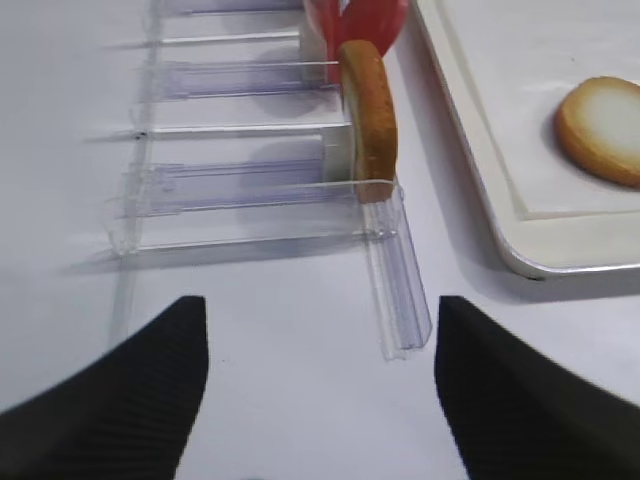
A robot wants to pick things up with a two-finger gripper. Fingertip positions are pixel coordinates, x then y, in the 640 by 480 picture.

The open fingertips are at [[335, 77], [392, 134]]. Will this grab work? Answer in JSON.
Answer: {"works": false, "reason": "too_narrow"}

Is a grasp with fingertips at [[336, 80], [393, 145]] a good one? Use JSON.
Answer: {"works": false, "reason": "too_narrow"}

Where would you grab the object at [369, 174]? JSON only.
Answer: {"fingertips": [[331, 122], [400, 112]]}

